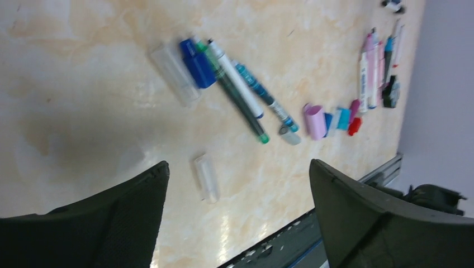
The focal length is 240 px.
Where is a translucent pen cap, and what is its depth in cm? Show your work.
Pixel: (165, 55)
Edge pixels: (159, 46), (193, 103)
Span in the image = √((193 - 159)² + (103 - 46)²) = 66 px
Physical span ≈ 4.3 cm
Distance = focal length · physical span / span in the image = 240 · 4.3 / 66 = 15.6 cm
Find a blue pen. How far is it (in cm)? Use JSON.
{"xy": [254, 85], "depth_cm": 21.0}
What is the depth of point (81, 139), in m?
0.132
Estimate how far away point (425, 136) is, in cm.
69.9
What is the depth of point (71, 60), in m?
0.122
